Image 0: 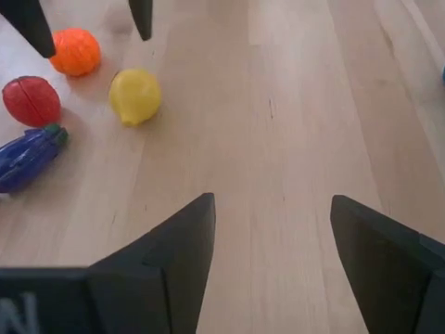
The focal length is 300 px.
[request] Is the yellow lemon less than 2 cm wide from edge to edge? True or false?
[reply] False.
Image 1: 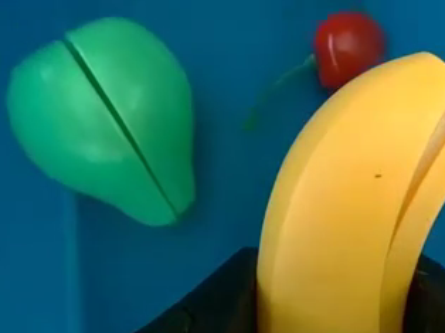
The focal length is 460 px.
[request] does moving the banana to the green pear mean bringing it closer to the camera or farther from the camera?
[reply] Farther.
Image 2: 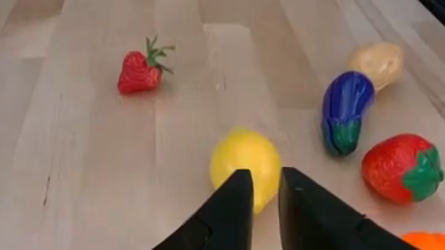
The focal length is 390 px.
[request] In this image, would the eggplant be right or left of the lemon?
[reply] Right.
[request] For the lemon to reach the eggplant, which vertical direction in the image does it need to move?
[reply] Up.
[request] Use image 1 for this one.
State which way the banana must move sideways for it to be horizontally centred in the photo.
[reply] Left.
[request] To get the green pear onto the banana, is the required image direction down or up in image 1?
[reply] Down.
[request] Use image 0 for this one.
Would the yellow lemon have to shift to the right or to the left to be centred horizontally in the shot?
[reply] Right.
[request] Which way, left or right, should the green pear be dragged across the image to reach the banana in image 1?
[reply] Right.
